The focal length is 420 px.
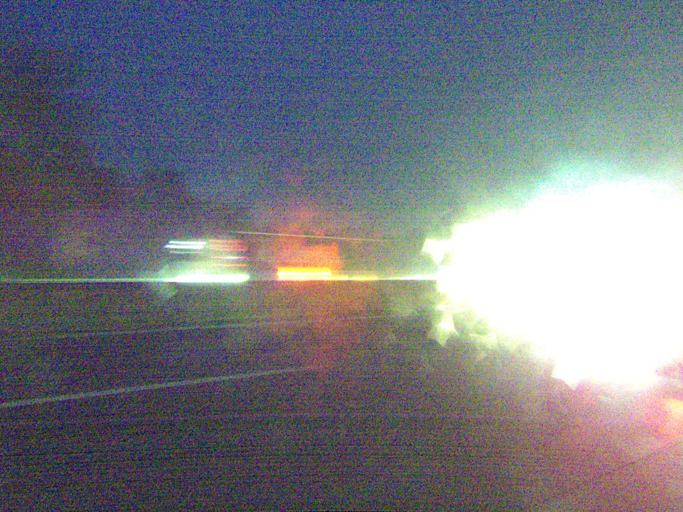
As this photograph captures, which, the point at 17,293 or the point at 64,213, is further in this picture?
the point at 64,213

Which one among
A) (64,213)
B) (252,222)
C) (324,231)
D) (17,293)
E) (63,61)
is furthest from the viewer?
(64,213)

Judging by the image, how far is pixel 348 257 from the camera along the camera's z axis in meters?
35.2

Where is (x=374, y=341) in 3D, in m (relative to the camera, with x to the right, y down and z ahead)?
(0.59, 1.47, 7.47)

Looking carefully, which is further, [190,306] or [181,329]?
[190,306]

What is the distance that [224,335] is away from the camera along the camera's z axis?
307 inches

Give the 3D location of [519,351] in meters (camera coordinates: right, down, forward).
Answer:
(2.92, 1.51, 6.80)

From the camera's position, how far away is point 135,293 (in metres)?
9.19

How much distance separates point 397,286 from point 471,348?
5.55 m

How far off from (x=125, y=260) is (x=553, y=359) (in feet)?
171

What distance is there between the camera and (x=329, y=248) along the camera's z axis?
34086mm

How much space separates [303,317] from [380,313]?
2227 mm

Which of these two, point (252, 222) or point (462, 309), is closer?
point (462, 309)

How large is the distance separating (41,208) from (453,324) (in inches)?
1794

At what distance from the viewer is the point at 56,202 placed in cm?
4218

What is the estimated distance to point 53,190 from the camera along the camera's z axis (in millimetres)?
41947

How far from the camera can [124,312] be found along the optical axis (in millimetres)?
9003

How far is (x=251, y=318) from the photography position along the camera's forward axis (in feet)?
32.1

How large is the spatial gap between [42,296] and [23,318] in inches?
19.3

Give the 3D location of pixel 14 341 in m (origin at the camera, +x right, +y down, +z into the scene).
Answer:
(-5.49, 1.39, 7.24)

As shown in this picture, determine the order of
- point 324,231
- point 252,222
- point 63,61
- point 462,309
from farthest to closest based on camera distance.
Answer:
point 324,231
point 252,222
point 462,309
point 63,61

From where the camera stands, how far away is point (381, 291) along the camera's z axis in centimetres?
1226

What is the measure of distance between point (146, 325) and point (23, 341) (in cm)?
197
